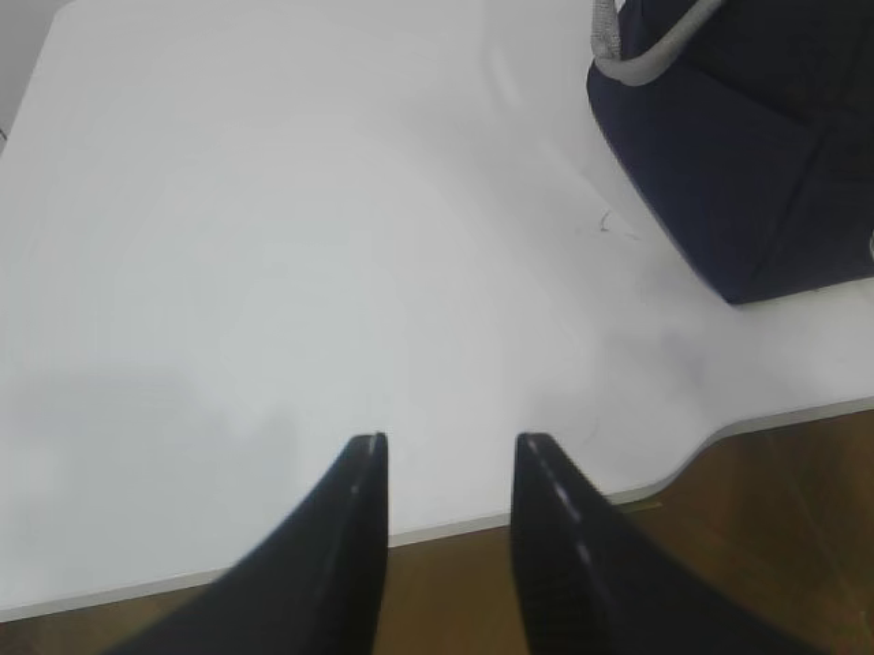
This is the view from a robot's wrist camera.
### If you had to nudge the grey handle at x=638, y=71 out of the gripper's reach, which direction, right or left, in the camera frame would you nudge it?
right

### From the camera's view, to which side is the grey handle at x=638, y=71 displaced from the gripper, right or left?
right

